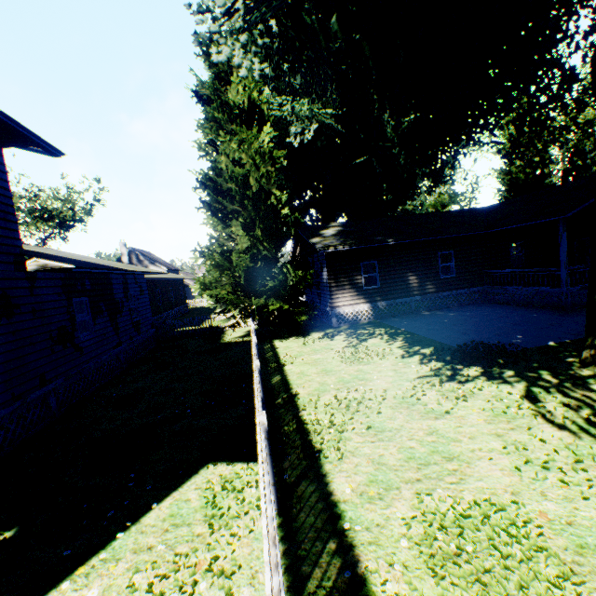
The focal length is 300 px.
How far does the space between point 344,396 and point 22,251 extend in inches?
397

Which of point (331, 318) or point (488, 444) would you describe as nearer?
point (488, 444)

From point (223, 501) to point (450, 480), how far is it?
3572 millimetres

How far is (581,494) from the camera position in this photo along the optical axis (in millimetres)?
4043

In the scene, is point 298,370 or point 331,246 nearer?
point 298,370

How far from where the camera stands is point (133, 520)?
4629mm

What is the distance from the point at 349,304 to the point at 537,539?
46.7 feet

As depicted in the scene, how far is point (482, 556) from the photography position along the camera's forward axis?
11.1ft

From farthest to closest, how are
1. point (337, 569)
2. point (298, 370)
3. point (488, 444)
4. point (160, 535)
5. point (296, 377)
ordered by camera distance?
point (298, 370)
point (296, 377)
point (488, 444)
point (160, 535)
point (337, 569)

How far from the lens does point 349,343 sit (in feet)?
44.2

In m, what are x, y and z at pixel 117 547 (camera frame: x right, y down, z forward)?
(-2.52, 3.48, 4.17)

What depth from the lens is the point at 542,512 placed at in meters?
3.85

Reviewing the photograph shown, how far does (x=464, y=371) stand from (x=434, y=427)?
341cm

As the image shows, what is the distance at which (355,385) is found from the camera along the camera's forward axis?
28.6 feet

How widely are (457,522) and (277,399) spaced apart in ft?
17.3

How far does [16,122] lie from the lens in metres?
7.28

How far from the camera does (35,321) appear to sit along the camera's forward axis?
878cm

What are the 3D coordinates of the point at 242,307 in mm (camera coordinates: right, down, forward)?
(-2671, 471, 14367)

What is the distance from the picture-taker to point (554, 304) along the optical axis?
16031 mm

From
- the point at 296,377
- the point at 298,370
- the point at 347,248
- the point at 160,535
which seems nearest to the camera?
the point at 160,535

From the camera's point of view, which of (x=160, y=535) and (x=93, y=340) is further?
(x=93, y=340)

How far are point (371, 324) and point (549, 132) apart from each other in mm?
11078

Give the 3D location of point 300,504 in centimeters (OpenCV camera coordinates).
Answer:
(3, 309, 446)
